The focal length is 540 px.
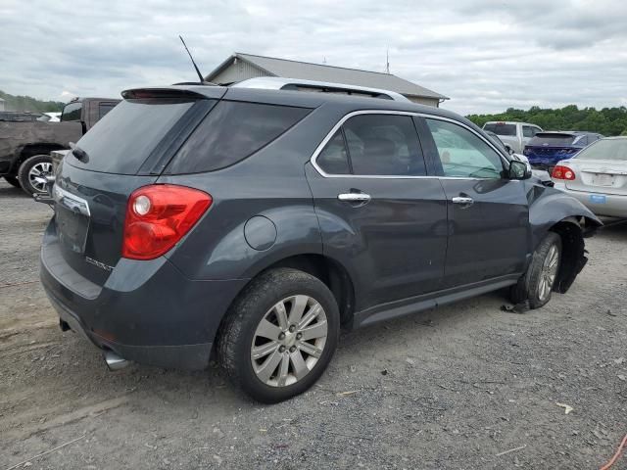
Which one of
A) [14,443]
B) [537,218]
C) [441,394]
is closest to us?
[14,443]

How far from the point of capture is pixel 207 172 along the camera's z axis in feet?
8.70

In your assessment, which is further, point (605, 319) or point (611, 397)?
point (605, 319)

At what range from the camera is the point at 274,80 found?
153 inches

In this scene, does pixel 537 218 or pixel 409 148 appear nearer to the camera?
pixel 409 148

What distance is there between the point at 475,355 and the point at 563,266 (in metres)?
2.01

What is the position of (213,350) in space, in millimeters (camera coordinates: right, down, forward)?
(-527, 605, 2838)

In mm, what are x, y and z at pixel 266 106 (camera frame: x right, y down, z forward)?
(-257, -710, 2979)

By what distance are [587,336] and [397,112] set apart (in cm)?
234

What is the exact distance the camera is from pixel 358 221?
3141 millimetres

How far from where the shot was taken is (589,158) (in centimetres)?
860

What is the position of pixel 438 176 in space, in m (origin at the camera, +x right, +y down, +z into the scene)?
(0.86, -0.40, 3.70)

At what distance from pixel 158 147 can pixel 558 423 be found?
2588 millimetres

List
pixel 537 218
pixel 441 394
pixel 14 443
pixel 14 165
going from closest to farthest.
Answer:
pixel 14 443, pixel 441 394, pixel 537 218, pixel 14 165

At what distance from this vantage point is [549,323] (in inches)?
176

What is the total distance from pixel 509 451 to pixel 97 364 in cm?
244

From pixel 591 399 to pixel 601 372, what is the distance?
45 cm

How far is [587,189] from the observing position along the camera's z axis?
8102 millimetres

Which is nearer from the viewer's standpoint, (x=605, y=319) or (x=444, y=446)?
(x=444, y=446)

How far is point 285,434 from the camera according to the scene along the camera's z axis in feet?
9.02

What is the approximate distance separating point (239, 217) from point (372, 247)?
926 mm

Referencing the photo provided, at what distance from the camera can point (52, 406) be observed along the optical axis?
289cm

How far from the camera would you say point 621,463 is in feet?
8.71
